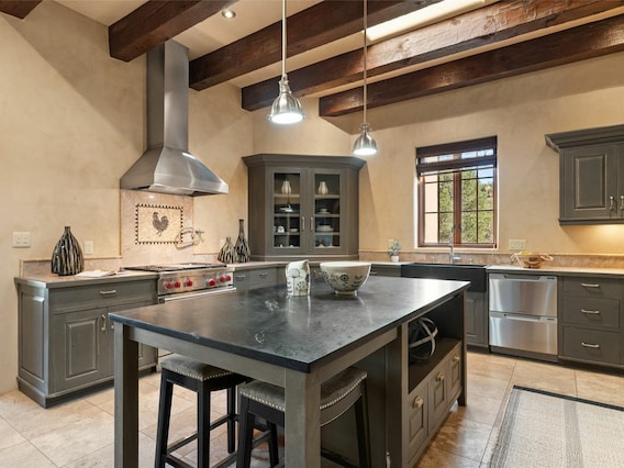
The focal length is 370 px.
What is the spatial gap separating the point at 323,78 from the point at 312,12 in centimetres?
107

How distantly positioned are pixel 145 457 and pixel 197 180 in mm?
2387

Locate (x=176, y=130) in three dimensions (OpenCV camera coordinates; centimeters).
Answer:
(-139, -106, 374)

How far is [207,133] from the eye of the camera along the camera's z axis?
4.43 metres

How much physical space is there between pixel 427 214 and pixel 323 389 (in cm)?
389

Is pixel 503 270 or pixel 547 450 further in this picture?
pixel 503 270

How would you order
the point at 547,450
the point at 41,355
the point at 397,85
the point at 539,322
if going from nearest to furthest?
the point at 547,450, the point at 41,355, the point at 539,322, the point at 397,85

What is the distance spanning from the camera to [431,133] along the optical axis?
4.77 meters

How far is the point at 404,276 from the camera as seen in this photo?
4.39m

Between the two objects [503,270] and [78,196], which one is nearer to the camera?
[78,196]

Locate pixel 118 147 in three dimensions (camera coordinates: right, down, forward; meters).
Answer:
(-1.87, -0.83, 3.51)

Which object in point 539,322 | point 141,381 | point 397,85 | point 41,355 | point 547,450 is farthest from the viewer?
point 397,85

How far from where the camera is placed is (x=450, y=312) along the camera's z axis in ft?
8.90

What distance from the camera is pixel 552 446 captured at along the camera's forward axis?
85.9 inches

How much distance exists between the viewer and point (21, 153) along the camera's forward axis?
2856mm

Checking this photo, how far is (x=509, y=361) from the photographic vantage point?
12.1 feet

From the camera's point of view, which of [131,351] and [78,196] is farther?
[78,196]

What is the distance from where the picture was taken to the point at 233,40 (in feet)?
12.2

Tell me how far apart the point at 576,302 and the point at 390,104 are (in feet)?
10.3

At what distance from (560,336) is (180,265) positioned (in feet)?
12.2

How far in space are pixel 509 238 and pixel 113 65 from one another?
4.51 m

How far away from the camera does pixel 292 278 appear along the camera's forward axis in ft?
6.66

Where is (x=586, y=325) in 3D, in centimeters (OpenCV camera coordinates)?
(245, 82, 343)
